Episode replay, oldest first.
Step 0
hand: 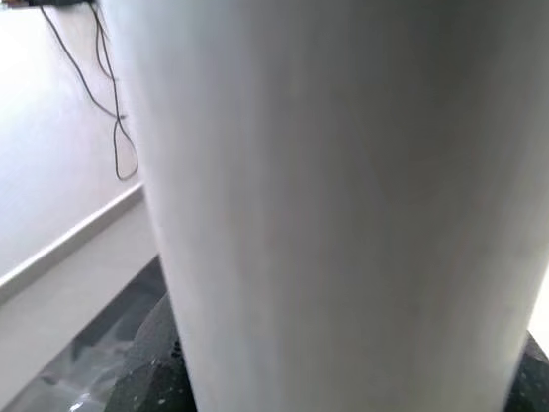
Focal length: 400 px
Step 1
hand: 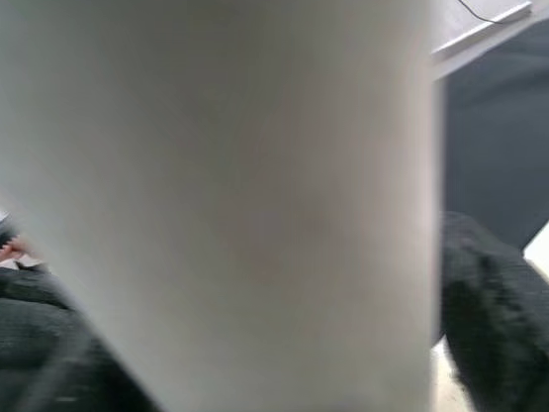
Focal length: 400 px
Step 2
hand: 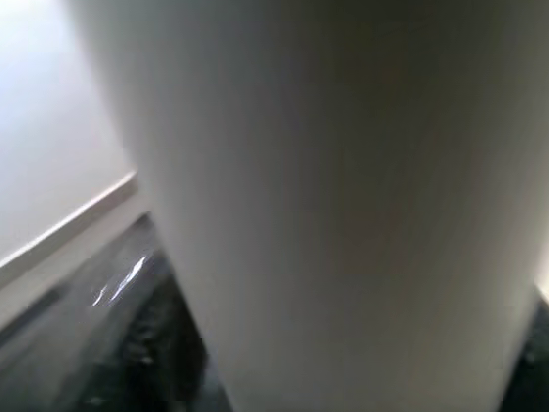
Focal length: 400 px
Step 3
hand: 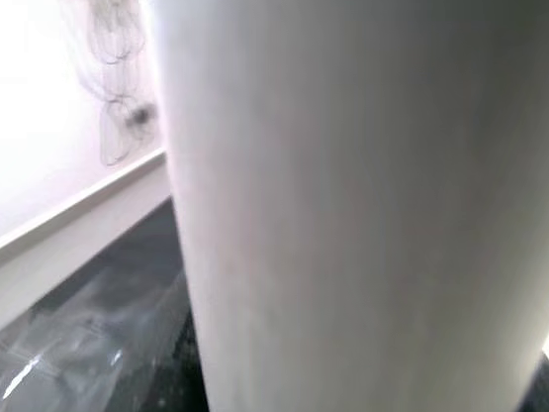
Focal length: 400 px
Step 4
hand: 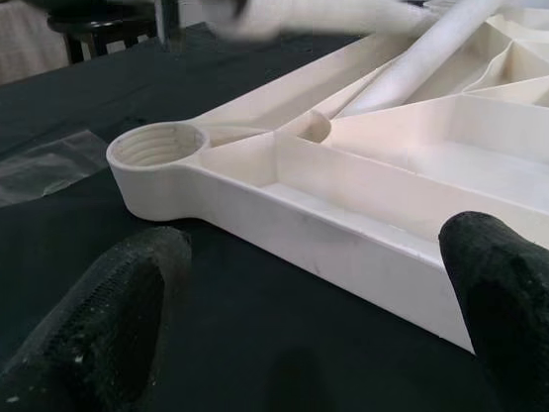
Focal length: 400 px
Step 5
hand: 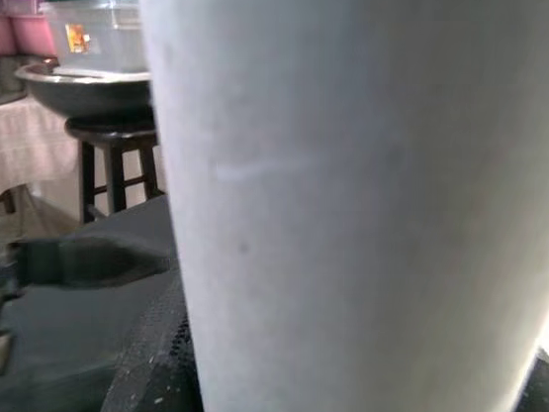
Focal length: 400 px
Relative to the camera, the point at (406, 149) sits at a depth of 5 cm.
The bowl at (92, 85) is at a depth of 74 cm.
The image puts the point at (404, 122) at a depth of 5 cm.
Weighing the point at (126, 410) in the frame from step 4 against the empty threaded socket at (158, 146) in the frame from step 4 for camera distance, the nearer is the point at (126, 410) in the frame from step 4.
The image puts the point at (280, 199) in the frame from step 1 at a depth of 5 cm.
